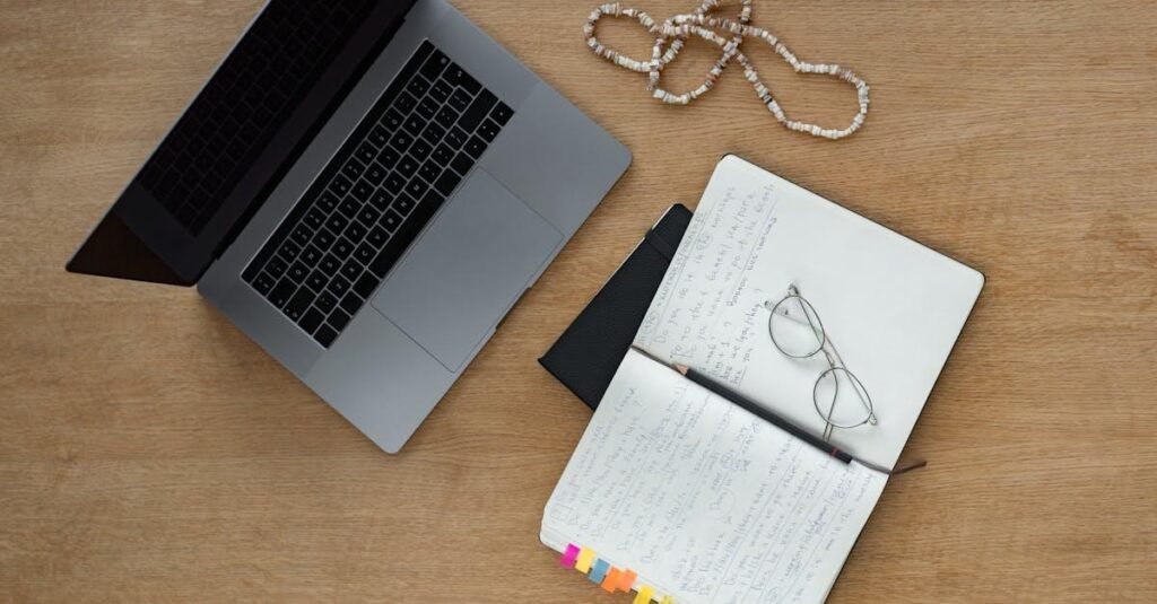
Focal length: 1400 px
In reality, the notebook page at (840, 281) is 0.2 m wide.
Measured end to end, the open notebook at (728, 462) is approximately 0.4 m.
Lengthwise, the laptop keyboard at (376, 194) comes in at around 0.3 m.
